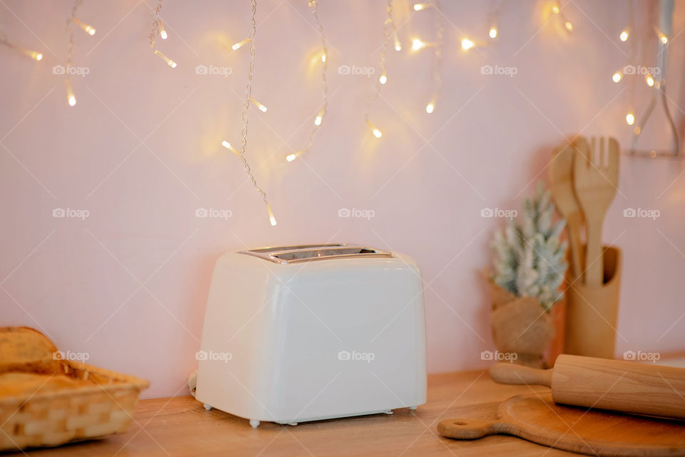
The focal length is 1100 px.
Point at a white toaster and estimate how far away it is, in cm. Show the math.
Location: (313, 334)
Edge pixels: (202, 345), (424, 323)
Size in pixels = √((424 - 202)² + (345 - 323)²) = 223 px
Actual size ≈ 24.6 cm
Distance from the camera = focal length · actual size / size in pixels = 1100 · 24.6 / 223 = 121.3 cm
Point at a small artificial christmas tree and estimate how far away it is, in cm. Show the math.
Location: (532, 252)
Edge pixels: (529, 296), (541, 182)
Size in pixels = √((541 - 529)² + (296 - 182)²) = 115 px
Actual size ≈ 14.9 cm
Distance from the camera = focal length · actual size / size in pixels = 1100 · 14.9 / 115 = 142.5 cm
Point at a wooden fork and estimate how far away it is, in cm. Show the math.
Location: (594, 197)
Edge pixels: (593, 285), (596, 138)
Size in pixels = √((596 - 593)² + (285 - 138)²) = 147 px
Actual size ≈ 19.6 cm
Distance from the camera = focal length · actual size / size in pixels = 1100 · 19.6 / 147 = 146.7 cm
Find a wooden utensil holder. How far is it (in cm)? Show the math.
Location: (594, 312)
Edge pixels: (581, 355), (613, 248)
Size in pixels = √((613 - 581)² + (355 - 248)²) = 112 px
Actual size ≈ 14.8 cm
Distance from the camera = focal length · actual size / size in pixels = 1100 · 14.8 / 112 = 145.4 cm
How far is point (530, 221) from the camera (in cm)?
143.8
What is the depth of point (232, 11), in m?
1.30
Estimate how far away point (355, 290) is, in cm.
121.4
